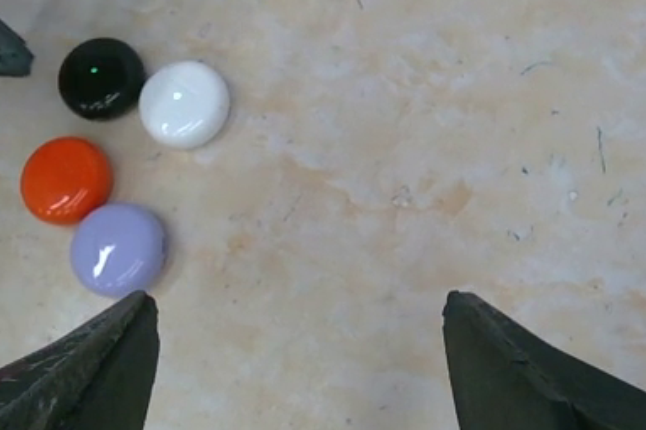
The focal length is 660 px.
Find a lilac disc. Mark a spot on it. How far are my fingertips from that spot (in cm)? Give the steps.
Where the fingertips would meet: at (305, 302), depth ≈ 14.9 cm
Lilac disc: at (117, 245), depth ≈ 33.0 cm
Forward = object depth - fingertip depth = 33.0 - 14.9 = 18.1 cm
Right of the fingertips ≈ -9.9 cm
Down from the fingertips ≈ -0.4 cm
Total distance = sqrt(forward^2 + right^2 + down^2) = sqrt(18.1^2 + (-9.9)^2 + (-0.4)^2) = 20.6 cm
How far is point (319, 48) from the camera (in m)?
0.37
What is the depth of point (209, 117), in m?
0.35
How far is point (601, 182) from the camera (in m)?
0.32
